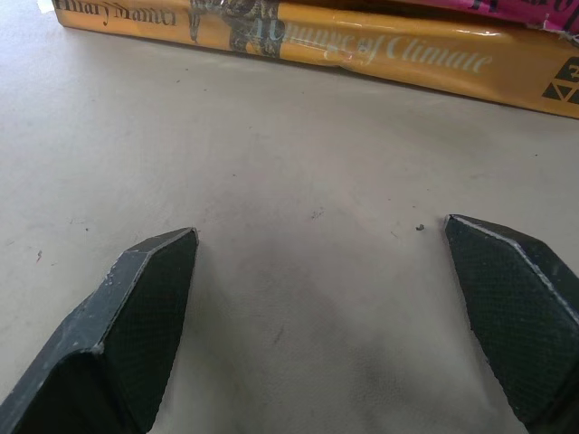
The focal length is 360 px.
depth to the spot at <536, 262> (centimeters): 6.7
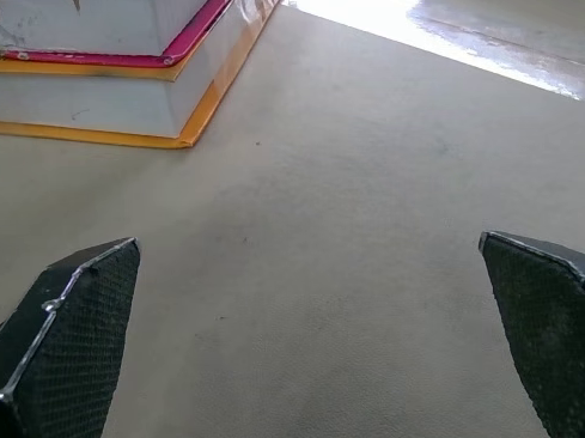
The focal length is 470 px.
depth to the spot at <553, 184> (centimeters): 16.4
